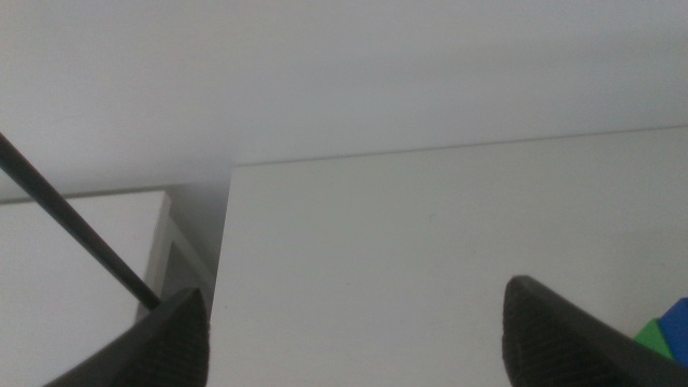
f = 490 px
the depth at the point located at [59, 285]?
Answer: 67.2 centimetres.
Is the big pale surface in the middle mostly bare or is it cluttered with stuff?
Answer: It is mostly bare.
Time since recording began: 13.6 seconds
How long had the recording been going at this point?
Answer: It had been going for 13.6 seconds.
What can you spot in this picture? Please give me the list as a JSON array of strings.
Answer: ["white surfaces", "thin dark pole", "blue and green block-like object", "dark gripper fingers"]
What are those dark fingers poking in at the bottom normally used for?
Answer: They are normally used for gripping and picking up objects.
